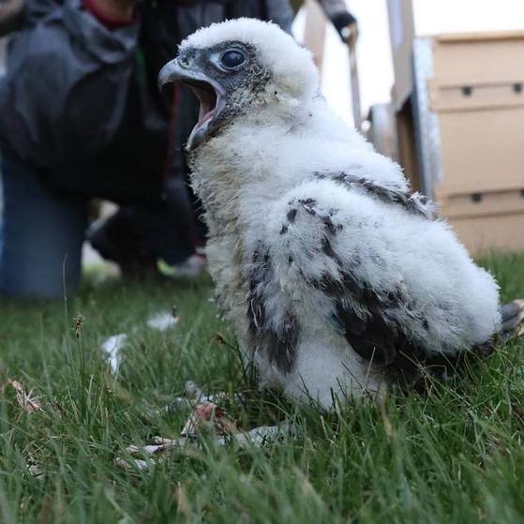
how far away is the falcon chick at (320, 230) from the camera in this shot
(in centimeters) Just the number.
80.2

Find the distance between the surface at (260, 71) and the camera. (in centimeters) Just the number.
87.2

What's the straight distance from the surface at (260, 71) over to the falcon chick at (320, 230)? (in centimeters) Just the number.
15.3

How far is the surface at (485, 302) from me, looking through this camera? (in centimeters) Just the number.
87.0

